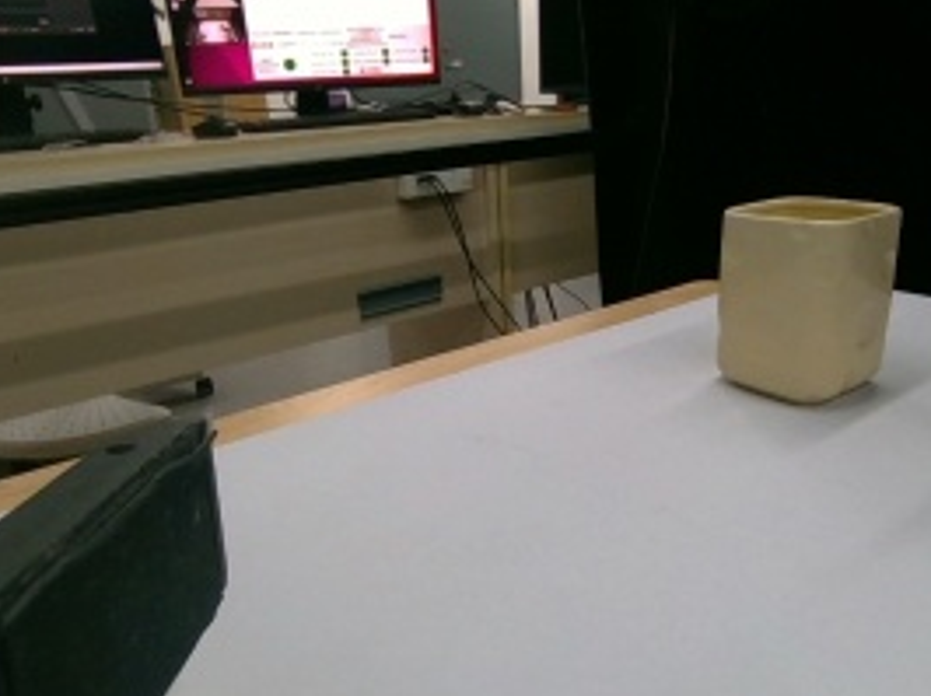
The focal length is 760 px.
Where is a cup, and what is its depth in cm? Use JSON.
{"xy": [806, 246], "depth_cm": 41.6}
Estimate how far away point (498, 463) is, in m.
0.41
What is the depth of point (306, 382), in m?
2.21
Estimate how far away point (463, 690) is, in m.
0.26
